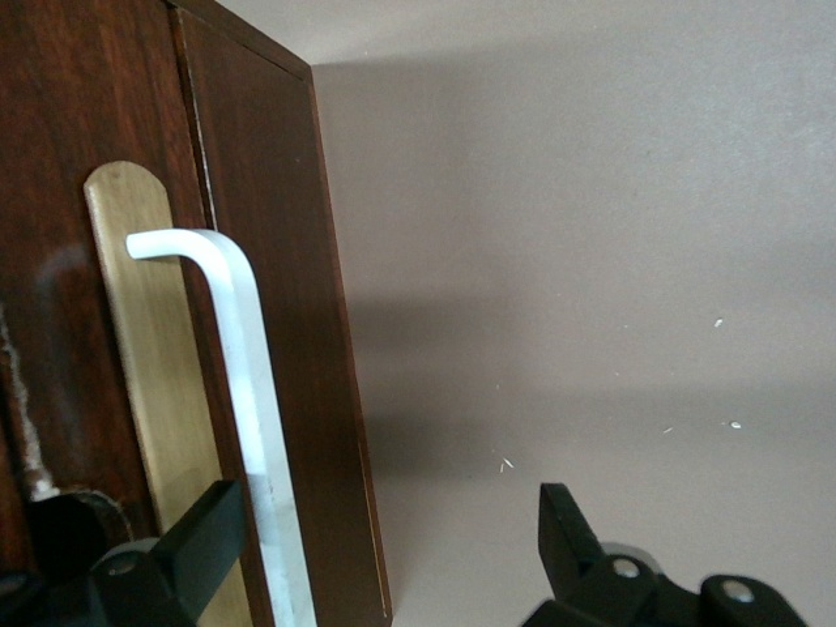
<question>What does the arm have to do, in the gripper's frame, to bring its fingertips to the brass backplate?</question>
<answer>left 6.8 cm, up 4.6 cm, back 1.5 cm</answer>
